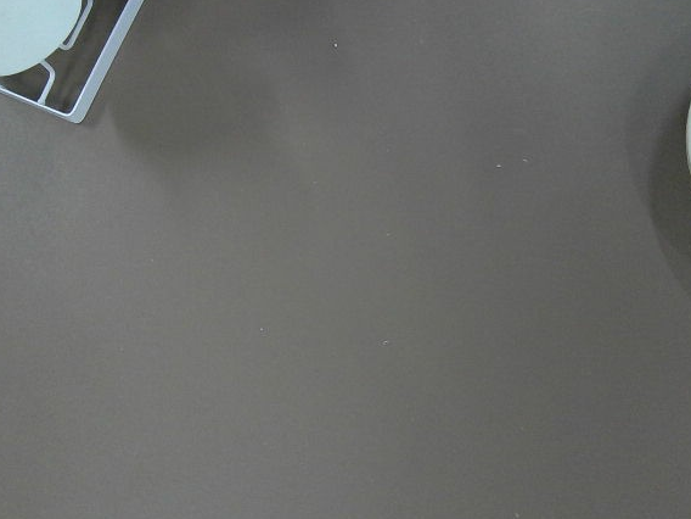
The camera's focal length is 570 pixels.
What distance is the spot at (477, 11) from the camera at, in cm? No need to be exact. 40 cm
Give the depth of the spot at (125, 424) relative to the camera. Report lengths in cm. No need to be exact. 37 cm
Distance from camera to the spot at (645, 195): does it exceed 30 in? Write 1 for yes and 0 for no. 0
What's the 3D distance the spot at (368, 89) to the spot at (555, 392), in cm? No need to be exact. 24 cm
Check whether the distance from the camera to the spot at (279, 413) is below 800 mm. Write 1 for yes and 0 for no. 1
